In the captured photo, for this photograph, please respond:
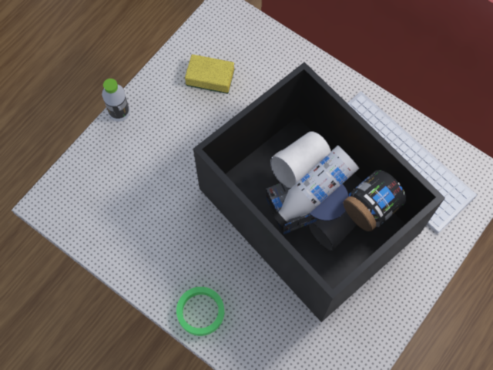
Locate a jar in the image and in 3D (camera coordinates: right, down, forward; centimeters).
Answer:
(374, 200), at (25.1, 3.1, 147.5)

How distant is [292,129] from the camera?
1748mm

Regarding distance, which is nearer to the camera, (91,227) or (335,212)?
(335,212)

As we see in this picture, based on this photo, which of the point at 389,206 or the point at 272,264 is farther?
the point at 272,264

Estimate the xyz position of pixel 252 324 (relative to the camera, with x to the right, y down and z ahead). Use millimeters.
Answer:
(12, 292, 1585)

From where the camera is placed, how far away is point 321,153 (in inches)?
60.31

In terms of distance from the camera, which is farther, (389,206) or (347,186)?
(347,186)

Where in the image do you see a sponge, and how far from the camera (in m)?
[209,74], 1.762 m

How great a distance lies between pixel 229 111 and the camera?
5.802 feet

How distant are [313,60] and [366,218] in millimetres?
507

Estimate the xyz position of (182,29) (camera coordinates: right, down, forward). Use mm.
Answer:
(-158, -380, 1851)

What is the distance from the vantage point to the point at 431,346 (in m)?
2.247

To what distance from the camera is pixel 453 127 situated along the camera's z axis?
212.0 centimetres

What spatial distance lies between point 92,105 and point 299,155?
1.221 m

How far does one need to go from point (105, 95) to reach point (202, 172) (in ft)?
0.979

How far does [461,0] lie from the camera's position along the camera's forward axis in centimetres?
169.0

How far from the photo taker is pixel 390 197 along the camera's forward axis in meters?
1.483

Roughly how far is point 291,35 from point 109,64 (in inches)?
37.55

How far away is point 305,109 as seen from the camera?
169.2 centimetres
